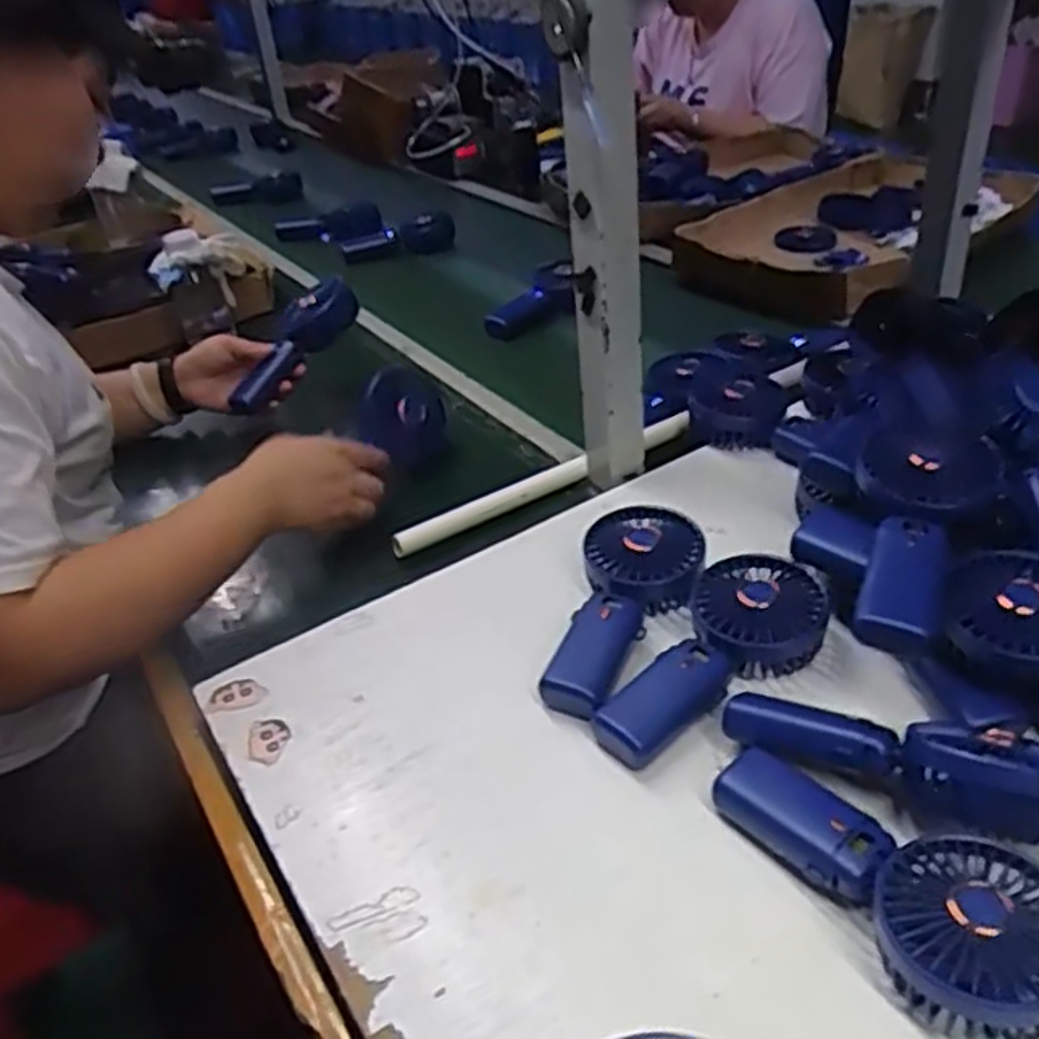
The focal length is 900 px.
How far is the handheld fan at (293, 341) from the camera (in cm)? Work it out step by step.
Edges: (228, 405), (350, 287)
True size ≈ 18.4 cm
Apparent size = sqrt((350 - 228)^2 + (405 - 287)^2) = 170 px
Distance = focal length * true size / apparent size = 900 * 18.4 / 170 = 97.4 cm
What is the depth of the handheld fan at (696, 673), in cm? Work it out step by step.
Edges: (591, 727), (819, 584)
True size ≈ 17.3 cm
Apparent size = sqrt((819 - 591)^2 + (727 - 584)^2) = 269 px
Distance = focal length * true size / apparent size = 900 * 17.3 / 269 = 57.9 cm
